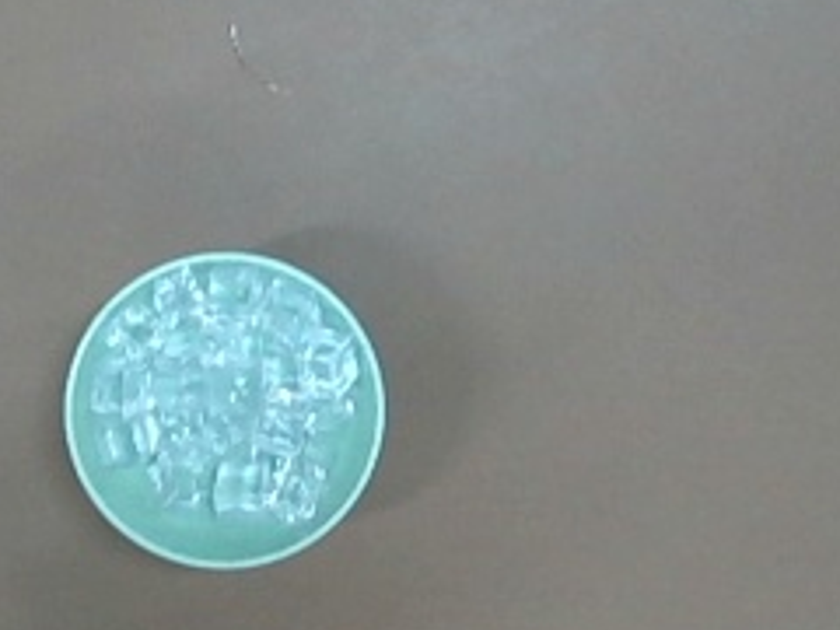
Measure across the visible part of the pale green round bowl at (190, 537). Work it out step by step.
Actual size ≈ 13.4 cm
Edges: (64, 411), (383, 411)
Size in pixels = 383 − 64 = 319 px
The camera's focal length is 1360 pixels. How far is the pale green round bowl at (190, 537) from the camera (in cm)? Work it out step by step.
Distance from the camera = focal length × actual size ÷ size in pixels = 1360 × 13.4 ÷ 319 = 57.1 cm
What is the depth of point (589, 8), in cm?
62.7
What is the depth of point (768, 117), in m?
0.63
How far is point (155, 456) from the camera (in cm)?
58.6
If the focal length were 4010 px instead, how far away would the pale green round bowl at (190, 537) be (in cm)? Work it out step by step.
Distance from the camera = focal length × actual size ÷ size in pixels = 4010 × 13.4 ÷ 319 = 168.4 cm
